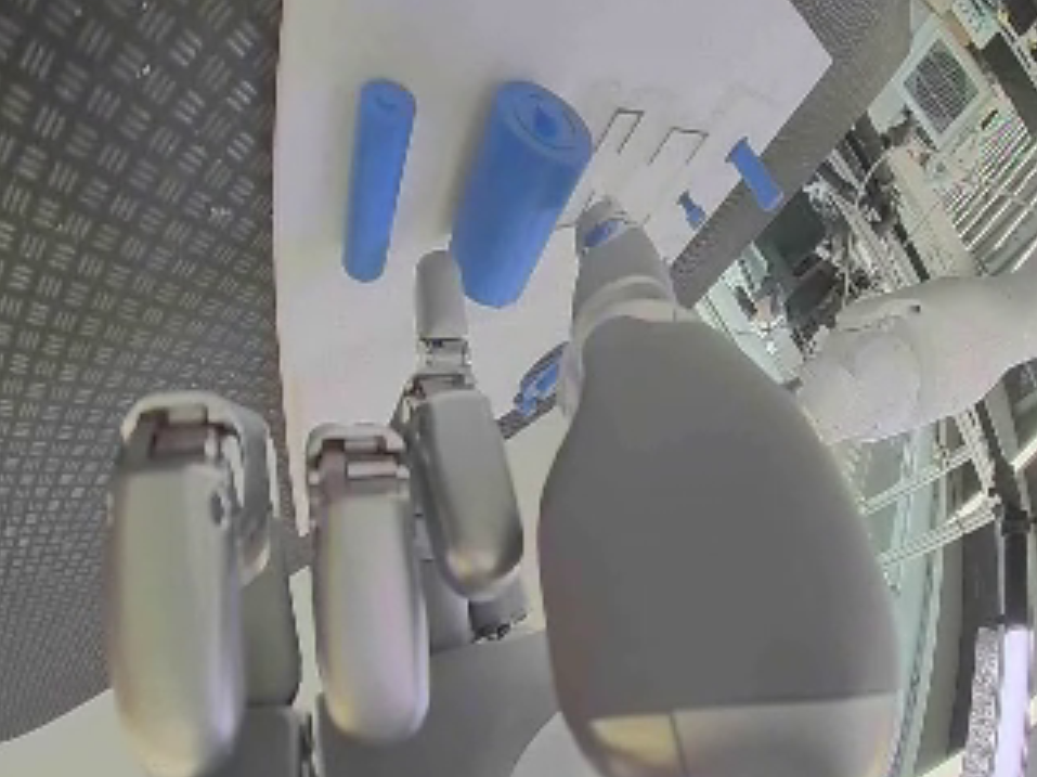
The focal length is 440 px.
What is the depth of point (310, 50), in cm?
8.2
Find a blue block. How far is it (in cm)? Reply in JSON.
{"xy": [385, 115], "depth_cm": 9.2}
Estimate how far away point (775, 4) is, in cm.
17.6
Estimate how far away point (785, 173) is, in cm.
45.7
